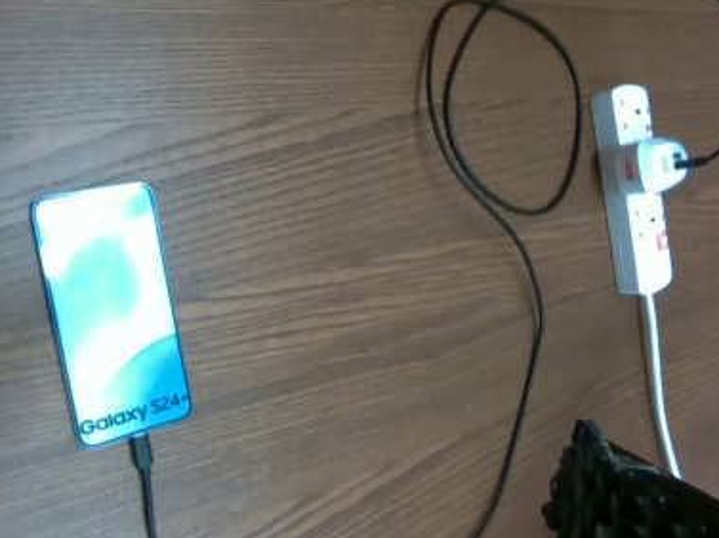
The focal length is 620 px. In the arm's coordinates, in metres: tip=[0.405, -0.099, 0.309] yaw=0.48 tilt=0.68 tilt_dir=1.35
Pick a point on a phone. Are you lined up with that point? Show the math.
Phone: at (96, 224)
Going straight down, the gripper lands at: (31, 320)
Error right in the image ≈ 0.037 m
Error up in the image ≈ 0.060 m
Image right, in the arm's axes = (cos(yaw), sin(yaw)) = (cos(0.48), sin(0.48)) = (0.887, 0.462)
Image up, in the arm's axes = (-sin(yaw), cos(yaw)) = (-0.462, 0.887)
Move = error right * image right + error up * image up = 0.037 * (0.887, 0.462) + 0.060 * (-0.462, 0.887) = (0.005, 0.070) m
Goal = tip + move = (0.405, -0.099) + (0.005, 0.070) = (0.410, -0.029) m
Length of the move = sqrt(0.005^2 + 0.070^2) = 0.070 m
Lined up (within 0.02 m)? 0.070 >= 0.02, so no
